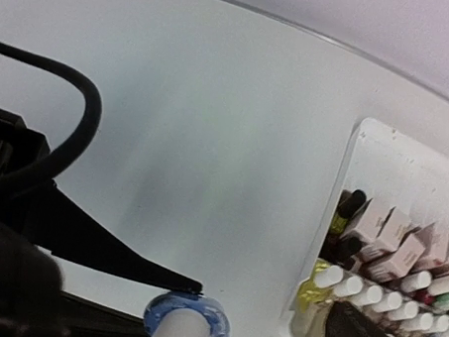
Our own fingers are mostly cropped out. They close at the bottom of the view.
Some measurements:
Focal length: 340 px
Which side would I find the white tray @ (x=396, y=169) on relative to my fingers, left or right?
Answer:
Right
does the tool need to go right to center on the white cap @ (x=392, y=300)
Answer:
Yes
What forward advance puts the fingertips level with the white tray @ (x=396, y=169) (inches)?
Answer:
10.3 in
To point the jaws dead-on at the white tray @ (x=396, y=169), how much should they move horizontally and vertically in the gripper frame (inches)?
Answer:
Right by 10.0 in; down by 3.7 in
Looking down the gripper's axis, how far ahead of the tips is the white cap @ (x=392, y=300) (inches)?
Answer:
3.9 in
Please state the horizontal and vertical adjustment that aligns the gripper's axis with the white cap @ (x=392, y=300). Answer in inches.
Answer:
Right by 6.8 in; down by 5.1 in
